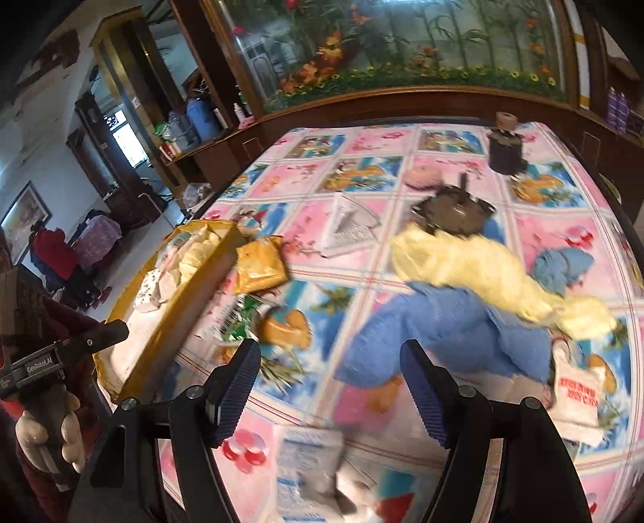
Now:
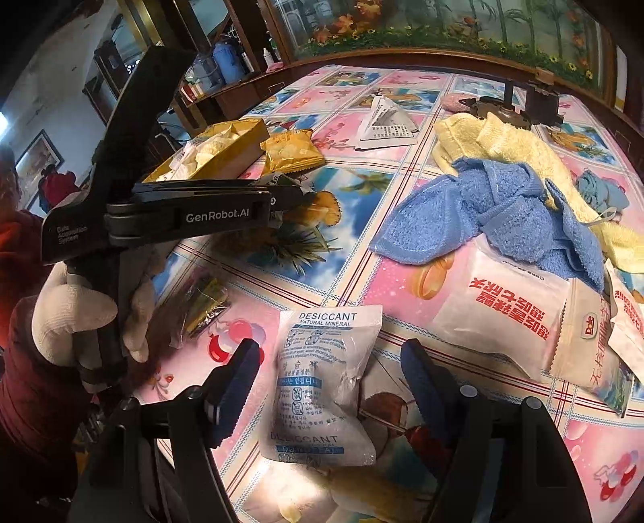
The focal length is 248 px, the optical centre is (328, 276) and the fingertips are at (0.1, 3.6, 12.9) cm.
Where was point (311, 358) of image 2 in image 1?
[296, 469]
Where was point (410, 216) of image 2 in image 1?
[368, 340]
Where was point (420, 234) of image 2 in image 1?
[376, 359]
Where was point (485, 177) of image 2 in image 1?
[430, 310]
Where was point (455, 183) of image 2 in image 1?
[407, 305]
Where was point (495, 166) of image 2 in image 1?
[438, 302]
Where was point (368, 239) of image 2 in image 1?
[335, 362]
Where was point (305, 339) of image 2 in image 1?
[292, 453]
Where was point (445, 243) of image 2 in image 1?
[397, 367]
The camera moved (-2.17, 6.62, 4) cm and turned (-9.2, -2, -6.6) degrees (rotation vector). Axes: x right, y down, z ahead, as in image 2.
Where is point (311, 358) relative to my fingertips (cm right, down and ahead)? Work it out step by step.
Match in image 1: (296, 469)
Lens distortion: too large to triangulate
Depth by eye ~ 10.5 cm
Right of the camera ~ -0.8 cm
Down from the camera ~ 3.6 cm
Offset = (right, down, depth) - fingertips = (-0.8, 3.6, 10.5) - (0.1, 3.6, 12.9) = (-0.9, 0.0, -2.4) cm
Between the fingers? yes
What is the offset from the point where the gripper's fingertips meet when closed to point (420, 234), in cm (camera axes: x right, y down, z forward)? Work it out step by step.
Match in image 1: (376, 359)
Lens distortion: too large to triangulate
Depth by eye ~ 14.8 cm
Right of the camera ~ 5.8 cm
Down from the camera ~ -2.7 cm
Offset = (right, down, depth) - fingertips = (5.8, -2.7, 14.8) - (0.1, 3.6, 12.9) = (5.7, -6.3, 1.9) cm
Between the fingers? no
